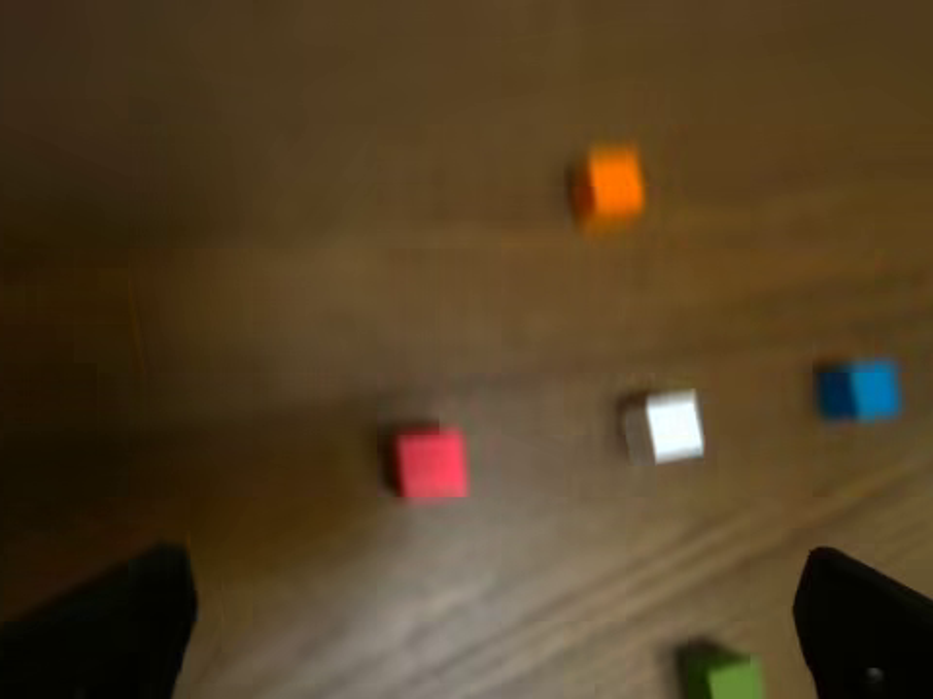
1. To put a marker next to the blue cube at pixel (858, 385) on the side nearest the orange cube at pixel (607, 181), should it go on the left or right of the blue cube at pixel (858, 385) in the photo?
left
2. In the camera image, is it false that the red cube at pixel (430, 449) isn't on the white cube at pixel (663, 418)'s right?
no
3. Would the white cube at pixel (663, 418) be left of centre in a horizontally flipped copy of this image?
yes
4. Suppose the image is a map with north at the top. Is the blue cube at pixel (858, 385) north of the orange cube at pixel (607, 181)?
no
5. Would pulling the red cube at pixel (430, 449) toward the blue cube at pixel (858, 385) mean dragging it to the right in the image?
yes
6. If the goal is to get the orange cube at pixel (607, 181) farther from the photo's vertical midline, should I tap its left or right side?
left
